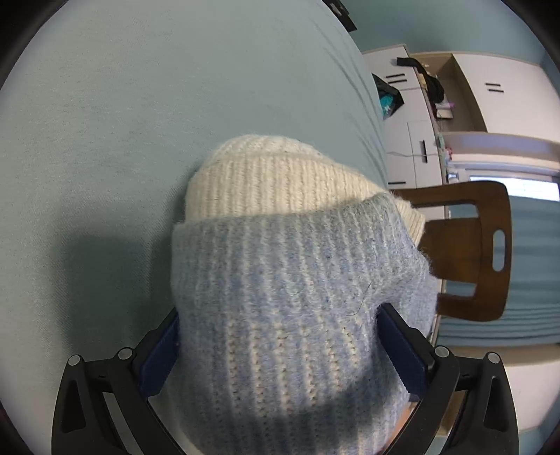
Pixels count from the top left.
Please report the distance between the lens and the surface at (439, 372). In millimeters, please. 52 mm
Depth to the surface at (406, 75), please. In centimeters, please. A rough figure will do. 93 cm
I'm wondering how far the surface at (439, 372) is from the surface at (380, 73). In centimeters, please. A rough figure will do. 168 cm
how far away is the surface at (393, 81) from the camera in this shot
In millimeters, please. 997 mm
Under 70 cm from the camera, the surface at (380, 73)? no
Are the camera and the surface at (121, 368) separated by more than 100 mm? no
